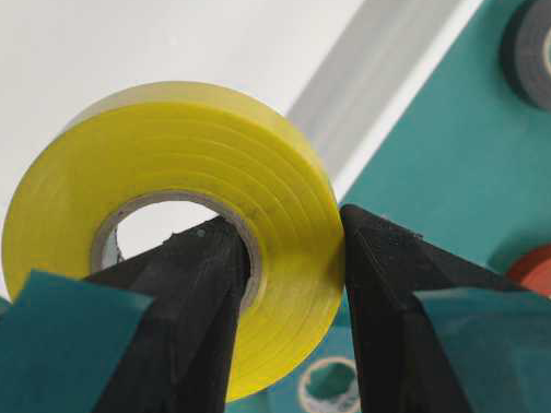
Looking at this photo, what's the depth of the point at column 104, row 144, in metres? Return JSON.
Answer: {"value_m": 0.136}
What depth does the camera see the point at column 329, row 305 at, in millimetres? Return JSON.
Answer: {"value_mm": 154}
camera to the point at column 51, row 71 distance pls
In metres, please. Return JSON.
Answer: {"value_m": 0.346}
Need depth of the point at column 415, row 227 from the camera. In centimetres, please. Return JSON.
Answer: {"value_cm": 38.1}
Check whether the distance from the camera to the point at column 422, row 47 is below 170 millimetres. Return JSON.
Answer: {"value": false}
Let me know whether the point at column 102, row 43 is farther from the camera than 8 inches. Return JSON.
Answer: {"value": true}
